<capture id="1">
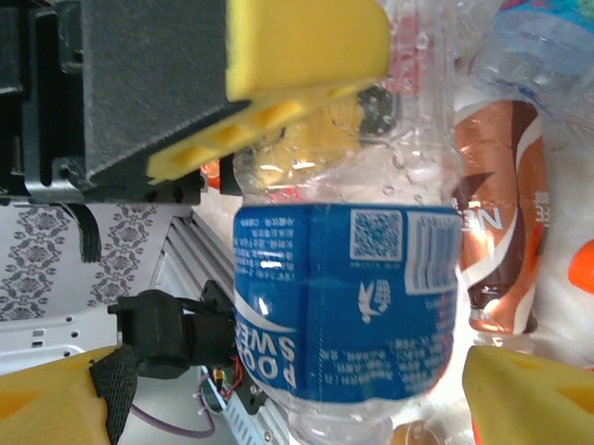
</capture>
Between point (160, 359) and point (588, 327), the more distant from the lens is point (160, 359).
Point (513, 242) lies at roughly 0.20 m from the camera.
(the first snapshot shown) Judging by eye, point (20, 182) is 0.09 m from the camera.
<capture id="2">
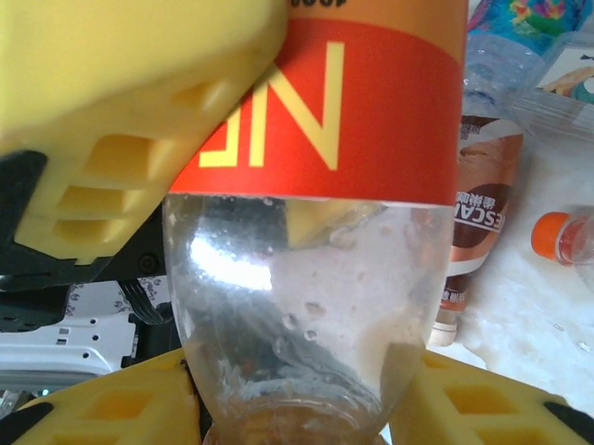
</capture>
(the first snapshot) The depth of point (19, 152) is 0.09 m.
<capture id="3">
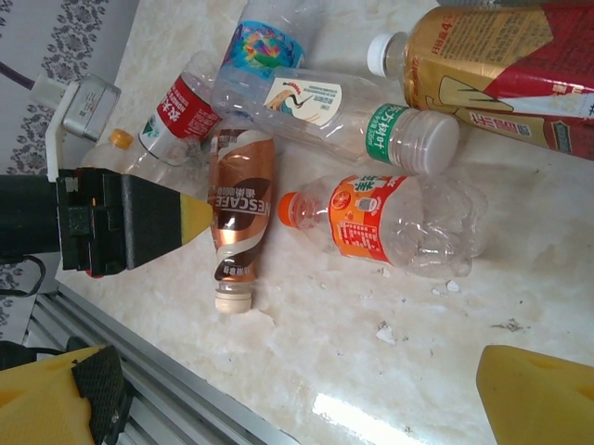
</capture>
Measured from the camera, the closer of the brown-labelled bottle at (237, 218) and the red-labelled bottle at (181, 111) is the brown-labelled bottle.
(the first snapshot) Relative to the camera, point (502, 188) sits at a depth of 0.20 m.
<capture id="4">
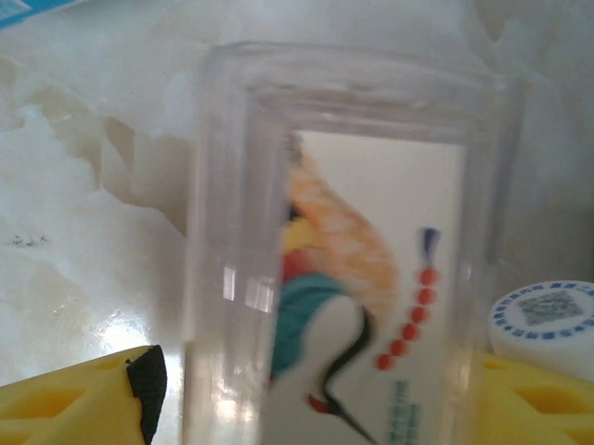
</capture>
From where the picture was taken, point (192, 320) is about 0.12 m away.
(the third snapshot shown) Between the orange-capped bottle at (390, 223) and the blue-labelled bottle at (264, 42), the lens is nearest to the orange-capped bottle.
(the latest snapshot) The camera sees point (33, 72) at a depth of 0.10 m.
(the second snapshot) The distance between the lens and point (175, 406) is 0.07 m.
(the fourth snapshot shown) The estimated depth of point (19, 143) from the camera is 0.10 m.
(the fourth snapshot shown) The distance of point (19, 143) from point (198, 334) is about 0.08 m.
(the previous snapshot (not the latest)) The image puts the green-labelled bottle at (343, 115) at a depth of 0.25 m.
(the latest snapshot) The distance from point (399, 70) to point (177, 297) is 0.10 m.
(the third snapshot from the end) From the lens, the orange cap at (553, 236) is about 0.21 m away.
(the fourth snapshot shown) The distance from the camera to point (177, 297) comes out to 0.11 m.
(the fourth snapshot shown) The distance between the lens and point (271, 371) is 0.06 m.
